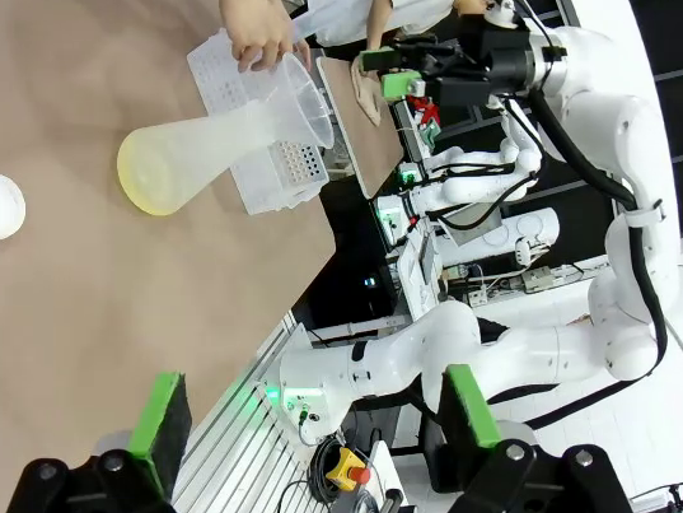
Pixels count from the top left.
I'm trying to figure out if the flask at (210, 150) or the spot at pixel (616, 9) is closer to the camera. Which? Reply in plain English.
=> The flask at (210, 150) is nearer.
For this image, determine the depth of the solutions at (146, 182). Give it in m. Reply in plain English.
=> It's about 0.45 m away.
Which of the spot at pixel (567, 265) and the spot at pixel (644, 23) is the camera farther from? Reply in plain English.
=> The spot at pixel (567, 265) is further away.
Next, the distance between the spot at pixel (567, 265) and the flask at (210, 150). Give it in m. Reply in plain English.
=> 5.14 m
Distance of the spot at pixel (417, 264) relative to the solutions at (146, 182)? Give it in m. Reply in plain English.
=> It comes to 1.84 m.
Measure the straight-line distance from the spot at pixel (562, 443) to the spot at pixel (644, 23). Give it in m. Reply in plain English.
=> Best guess: 3.88 m.
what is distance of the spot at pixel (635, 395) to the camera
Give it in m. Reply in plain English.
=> Its depth is about 2.75 m.
